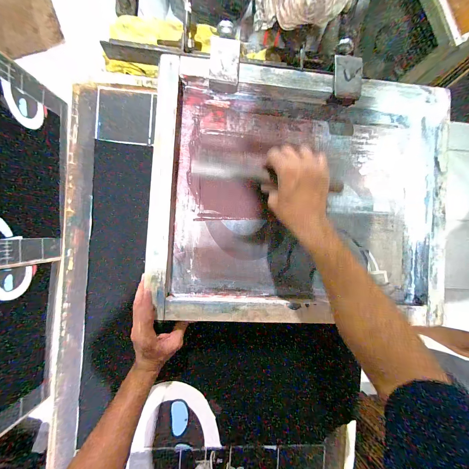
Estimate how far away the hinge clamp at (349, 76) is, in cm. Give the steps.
Edges: (348, 55), (347, 104)
Actual size ≈ 9.4 cm
Size in the image = √((348 - 347)² + (104 - 55)²) = 49 px
Focal length ≈ 220 px
Distance = focal length · actual size / size in the image = 220 · 9.4 / 49 = 42.2 cm
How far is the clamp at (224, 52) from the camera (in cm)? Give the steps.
Edges: (226, 20), (222, 92)
Actual size ≈ 13.5 cm
Size in the image = √((226 - 222)² + (92 - 20)²) = 72 px
Distance = focal length · actual size / size in the image = 220 · 13.5 / 72 = 41.2 cm
